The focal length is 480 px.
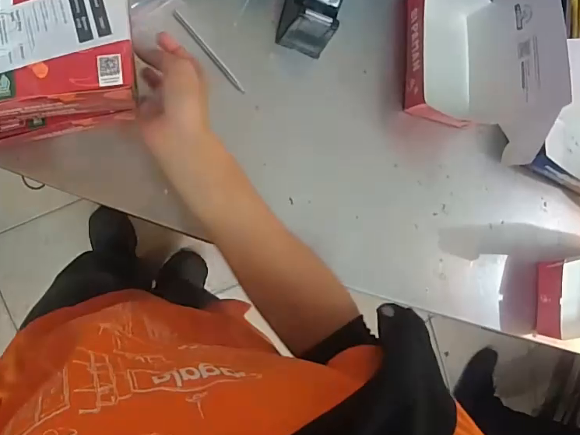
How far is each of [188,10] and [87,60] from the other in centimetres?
24.5

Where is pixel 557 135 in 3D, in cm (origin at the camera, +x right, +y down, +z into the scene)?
(43.6, -11.7, 67.6)

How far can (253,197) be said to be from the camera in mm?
380

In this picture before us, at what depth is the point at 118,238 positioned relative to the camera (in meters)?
1.243

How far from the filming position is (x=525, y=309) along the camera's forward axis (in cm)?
65.1

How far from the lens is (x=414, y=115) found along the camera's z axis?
59.5 cm

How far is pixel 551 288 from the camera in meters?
0.610

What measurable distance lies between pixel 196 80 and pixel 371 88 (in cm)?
29.1

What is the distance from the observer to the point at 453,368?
1541mm

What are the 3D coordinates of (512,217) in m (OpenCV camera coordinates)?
(0.328, 0.006, 0.645)

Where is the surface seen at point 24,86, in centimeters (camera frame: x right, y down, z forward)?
(-19.6, -9.8, 30.9)

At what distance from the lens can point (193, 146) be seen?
1.195 feet

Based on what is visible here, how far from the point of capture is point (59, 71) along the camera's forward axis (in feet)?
1.034

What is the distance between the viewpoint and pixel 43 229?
1.176 m
